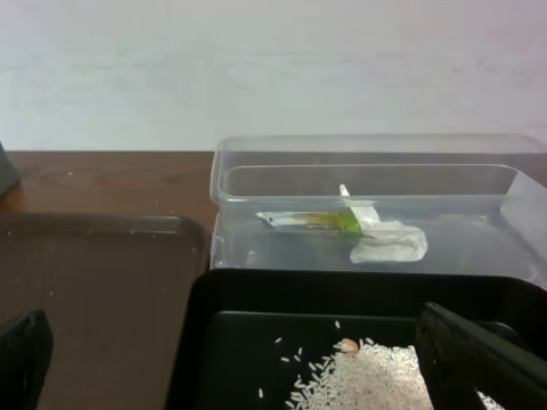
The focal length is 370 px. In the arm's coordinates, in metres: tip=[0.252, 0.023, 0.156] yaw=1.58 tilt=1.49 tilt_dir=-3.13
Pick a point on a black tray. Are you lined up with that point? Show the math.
Black tray: at (253, 306)
Spot straight below the gripper: below the image
Offset right in the image ≈ 0.015 m
Offset up in the image ≈ 0.167 m
Image right, in the arm's axes = (cos(yaw), sin(yaw)) = (cos(1.58), sin(1.58)) = (-0.009, 1.000)
Image up, in the arm's axes = (-sin(yaw), cos(yaw)) = (-1.000, -0.009)
Move = offset right × image right + offset up × image up = 0.015 × (-0.009, 1.000) + 0.167 × (-1.000, -0.009) = (-0.167, 0.013) m
New position = tip + move = (0.252, 0.023) + (-0.167, 0.013) = (0.085, 0.036) m
Length of the move = √((-0.167)² + 0.013²) = 0.168 m
Lined up (within 0.02 m)? 0.168 ≥ 0.02, so no
